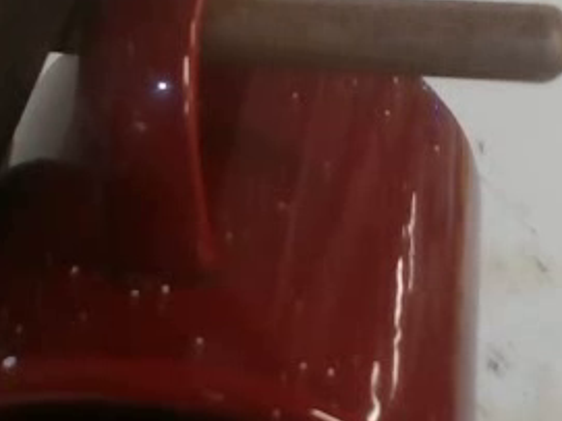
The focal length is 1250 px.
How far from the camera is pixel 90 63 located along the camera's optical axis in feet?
0.510

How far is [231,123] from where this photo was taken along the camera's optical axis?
0.576ft

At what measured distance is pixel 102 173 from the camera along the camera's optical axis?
0.511 ft

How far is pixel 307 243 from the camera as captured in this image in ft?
0.548

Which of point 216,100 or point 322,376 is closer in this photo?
point 322,376

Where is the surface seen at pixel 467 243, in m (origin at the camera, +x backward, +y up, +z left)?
(-0.198, -0.005, -0.030)

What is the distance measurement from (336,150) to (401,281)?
2.2cm

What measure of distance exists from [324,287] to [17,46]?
4.9 centimetres

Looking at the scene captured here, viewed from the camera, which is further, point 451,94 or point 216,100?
point 451,94

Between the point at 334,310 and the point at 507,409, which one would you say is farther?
the point at 507,409

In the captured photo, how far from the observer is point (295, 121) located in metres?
0.181

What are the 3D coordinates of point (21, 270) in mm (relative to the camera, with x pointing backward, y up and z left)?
(-166, -8, 34)

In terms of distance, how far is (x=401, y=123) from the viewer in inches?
7.60

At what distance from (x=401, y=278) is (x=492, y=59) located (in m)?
0.034

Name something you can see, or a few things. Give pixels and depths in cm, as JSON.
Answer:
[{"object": "red mug", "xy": [314, 266], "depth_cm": 16.5}]

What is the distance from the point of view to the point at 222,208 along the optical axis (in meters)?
0.166

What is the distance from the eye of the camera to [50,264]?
0.537 feet
